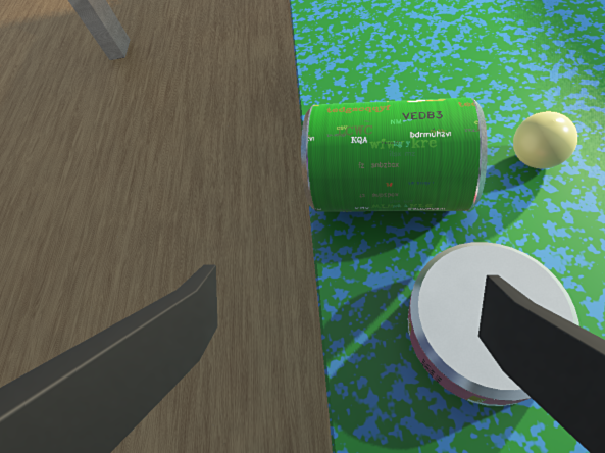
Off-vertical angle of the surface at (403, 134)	72 degrees
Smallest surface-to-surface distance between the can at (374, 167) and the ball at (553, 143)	34 mm
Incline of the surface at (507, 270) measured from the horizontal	0 degrees
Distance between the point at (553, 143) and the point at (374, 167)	126 mm
